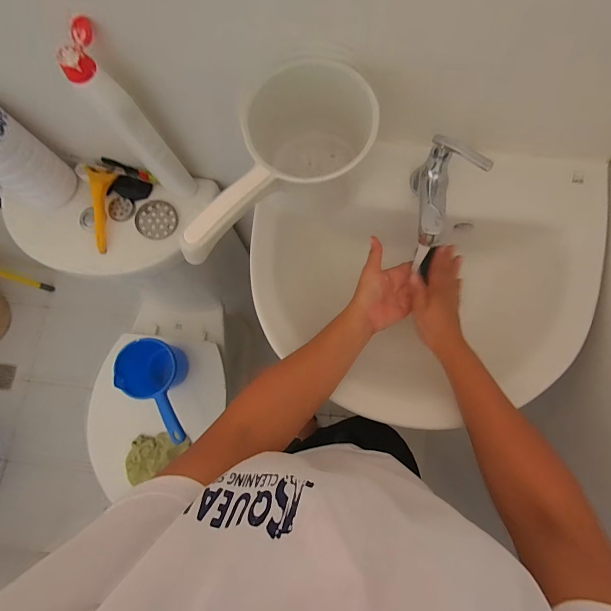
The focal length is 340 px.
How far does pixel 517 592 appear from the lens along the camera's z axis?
7.48 inches

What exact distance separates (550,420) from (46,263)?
36.75 inches

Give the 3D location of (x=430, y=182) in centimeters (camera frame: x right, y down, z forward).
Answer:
(16.4, -16.0, 44.8)

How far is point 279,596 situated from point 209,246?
0.282m

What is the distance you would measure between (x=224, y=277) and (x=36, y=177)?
454 mm

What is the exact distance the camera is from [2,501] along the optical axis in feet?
4.291

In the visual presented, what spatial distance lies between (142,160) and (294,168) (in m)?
0.245

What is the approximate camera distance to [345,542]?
20.2 centimetres

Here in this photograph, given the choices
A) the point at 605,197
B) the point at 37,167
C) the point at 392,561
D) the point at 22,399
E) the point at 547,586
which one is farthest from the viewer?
the point at 22,399

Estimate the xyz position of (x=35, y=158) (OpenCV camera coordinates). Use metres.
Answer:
(-0.432, -0.235, 0.594)

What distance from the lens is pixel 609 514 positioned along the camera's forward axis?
415 millimetres

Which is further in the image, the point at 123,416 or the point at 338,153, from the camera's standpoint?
the point at 123,416

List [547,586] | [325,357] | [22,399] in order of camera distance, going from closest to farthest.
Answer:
[547,586] < [325,357] < [22,399]

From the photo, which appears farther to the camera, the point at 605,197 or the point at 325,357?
the point at 605,197

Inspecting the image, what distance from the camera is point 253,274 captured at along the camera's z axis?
48.0 centimetres

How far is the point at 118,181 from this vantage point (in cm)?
65.1

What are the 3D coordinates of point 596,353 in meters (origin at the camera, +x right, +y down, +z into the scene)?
(0.428, 0.072, 0.478)

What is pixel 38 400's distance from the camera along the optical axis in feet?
4.746

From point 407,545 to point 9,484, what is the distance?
5.581ft

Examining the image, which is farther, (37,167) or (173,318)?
(173,318)

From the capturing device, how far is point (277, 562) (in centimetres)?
18.6

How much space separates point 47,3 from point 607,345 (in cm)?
78.2

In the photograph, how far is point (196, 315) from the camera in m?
1.004
